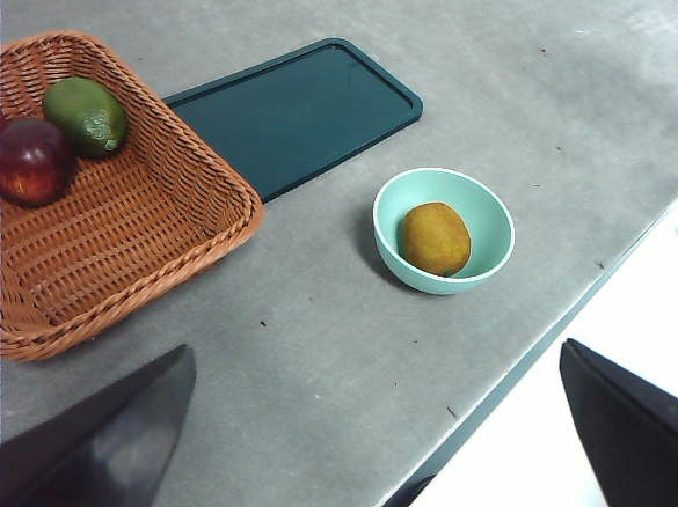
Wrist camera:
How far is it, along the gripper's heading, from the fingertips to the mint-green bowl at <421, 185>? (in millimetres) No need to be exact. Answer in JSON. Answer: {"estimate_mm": 354}
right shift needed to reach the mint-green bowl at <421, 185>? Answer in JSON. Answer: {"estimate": true}
